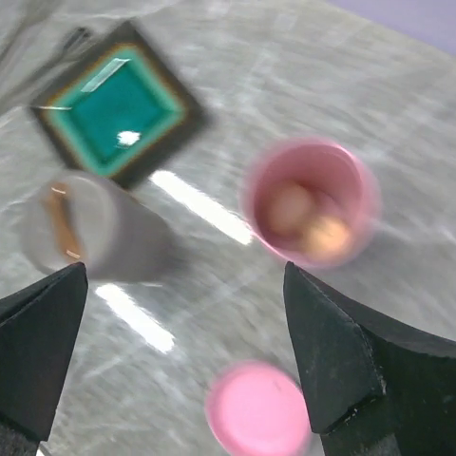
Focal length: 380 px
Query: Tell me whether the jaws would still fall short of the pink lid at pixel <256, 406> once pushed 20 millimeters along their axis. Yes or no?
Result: yes
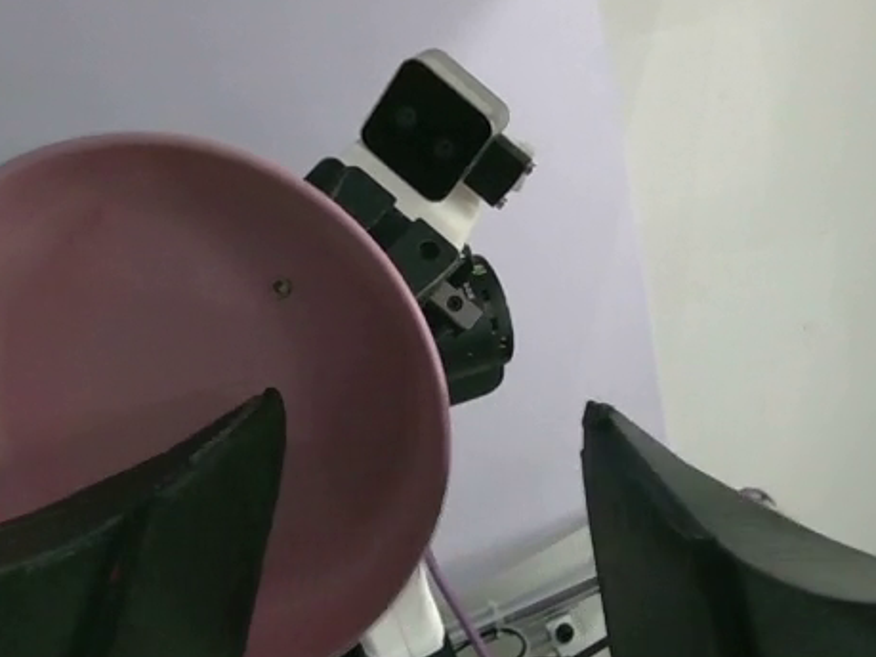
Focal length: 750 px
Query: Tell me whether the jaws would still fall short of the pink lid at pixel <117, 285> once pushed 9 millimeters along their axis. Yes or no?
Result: yes
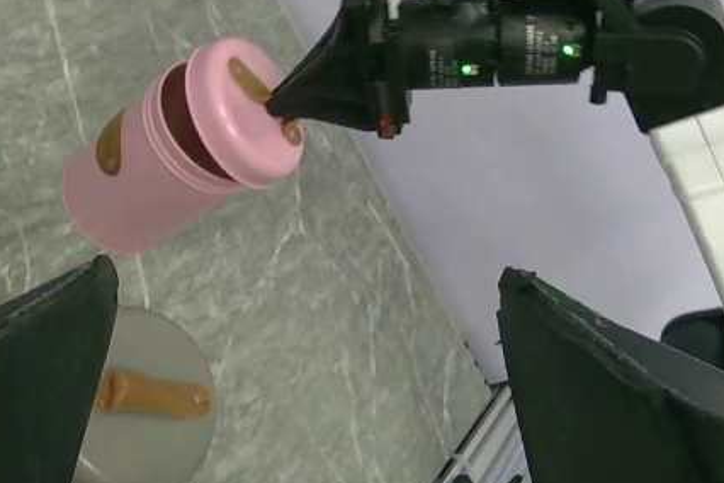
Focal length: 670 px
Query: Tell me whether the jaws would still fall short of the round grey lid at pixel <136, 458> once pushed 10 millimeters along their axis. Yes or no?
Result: yes
